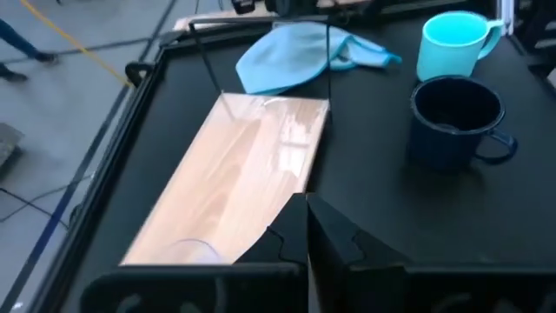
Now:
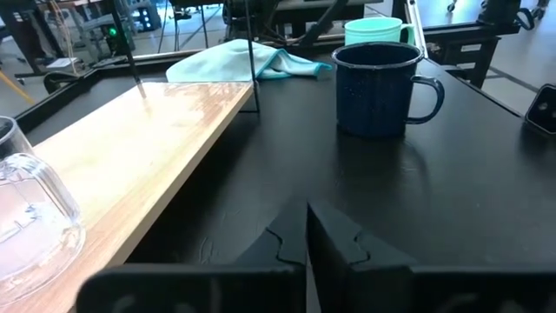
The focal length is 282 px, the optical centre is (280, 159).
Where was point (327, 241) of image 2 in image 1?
on the gripper
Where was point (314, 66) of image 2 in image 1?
[383, 58]
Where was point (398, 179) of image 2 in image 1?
[459, 222]
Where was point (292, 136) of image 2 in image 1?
[366, 161]
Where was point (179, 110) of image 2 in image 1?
[268, 140]
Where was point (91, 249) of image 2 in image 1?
hidden
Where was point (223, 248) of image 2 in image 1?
hidden
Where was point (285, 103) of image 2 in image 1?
[356, 113]
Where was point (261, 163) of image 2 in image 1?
[342, 194]
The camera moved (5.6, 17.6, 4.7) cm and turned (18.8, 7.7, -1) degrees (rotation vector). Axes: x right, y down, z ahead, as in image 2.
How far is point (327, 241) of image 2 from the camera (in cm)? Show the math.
Same point in image 1: it moves with the camera, so can't triangulate
Depth ~ 7.2 cm
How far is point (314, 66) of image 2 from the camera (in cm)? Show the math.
Same point in image 1: (383, 58)
Lens distortion: small
Corrected for the turn = (383, 58) rotated by (-18.8, -7.7, 1) degrees = (338, 158)
Disparity in y = 158 - 66 = 92 px
Pixels from centre = 158 - 159 = -1 px
Depth = (focal length * move down - pixels from centre * move ahead) / disparity = (282 * 17.6 - (-1) * 4.7) / 92 = (4963.2 - (-4.7)) / 92 = 4967.9 / 92 = 54.0 cm
